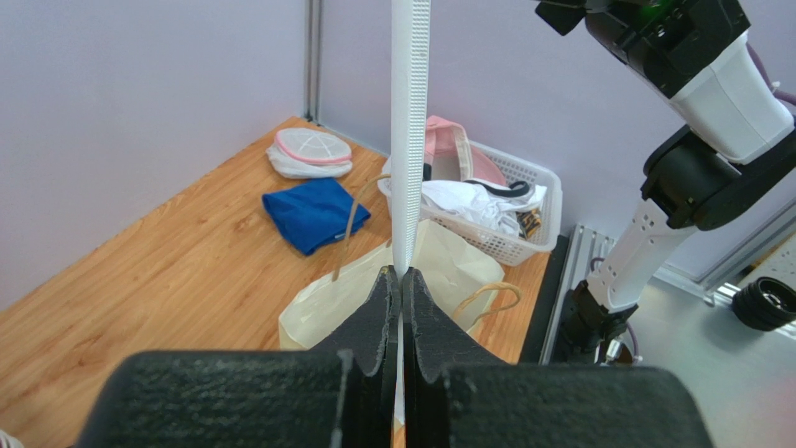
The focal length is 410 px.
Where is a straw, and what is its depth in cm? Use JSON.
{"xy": [410, 140], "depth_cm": 12.6}
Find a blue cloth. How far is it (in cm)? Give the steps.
Location: (312, 212)
Endpoints: (278, 229), (349, 194)
Apparent size = √((349 - 278)² + (229 - 194)²) = 79 px
True size ≈ 16.1 cm
Distance = focal length × true size / apparent size = 410 × 16.1 / 79 = 83.6 cm
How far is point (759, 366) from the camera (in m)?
0.752
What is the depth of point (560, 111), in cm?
80.3
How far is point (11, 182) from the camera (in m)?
0.507
